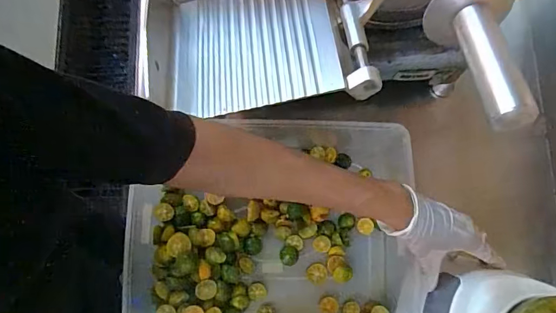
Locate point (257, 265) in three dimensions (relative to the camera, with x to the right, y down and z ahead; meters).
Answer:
(-0.032, 0.166, 0.624)

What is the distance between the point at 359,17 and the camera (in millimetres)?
463

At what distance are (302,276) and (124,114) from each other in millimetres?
371

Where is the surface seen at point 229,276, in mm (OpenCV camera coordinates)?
(-71, 174, 592)

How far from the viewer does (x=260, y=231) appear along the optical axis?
622 millimetres

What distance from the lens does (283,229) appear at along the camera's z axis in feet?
2.027

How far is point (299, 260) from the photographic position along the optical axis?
2.032 feet

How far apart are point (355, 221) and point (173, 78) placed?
34.2cm

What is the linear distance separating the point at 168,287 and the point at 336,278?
23.9 centimetres

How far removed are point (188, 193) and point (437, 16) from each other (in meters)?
0.412

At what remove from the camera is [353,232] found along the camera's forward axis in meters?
0.626

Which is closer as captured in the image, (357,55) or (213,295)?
(357,55)

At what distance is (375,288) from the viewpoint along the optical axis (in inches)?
24.04

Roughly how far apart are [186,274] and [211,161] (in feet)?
0.849

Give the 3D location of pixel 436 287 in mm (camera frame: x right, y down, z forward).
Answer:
(200, 166, 517)

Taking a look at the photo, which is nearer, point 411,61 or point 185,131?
point 185,131

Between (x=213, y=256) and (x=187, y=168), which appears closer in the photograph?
(x=187, y=168)

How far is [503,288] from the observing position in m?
0.466

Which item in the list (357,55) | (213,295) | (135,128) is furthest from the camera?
(213,295)

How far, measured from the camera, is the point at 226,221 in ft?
2.028

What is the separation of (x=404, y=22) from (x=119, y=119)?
0.423m

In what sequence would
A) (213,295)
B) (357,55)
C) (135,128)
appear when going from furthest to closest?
1. (213,295)
2. (357,55)
3. (135,128)

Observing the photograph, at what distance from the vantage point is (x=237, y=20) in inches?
21.16
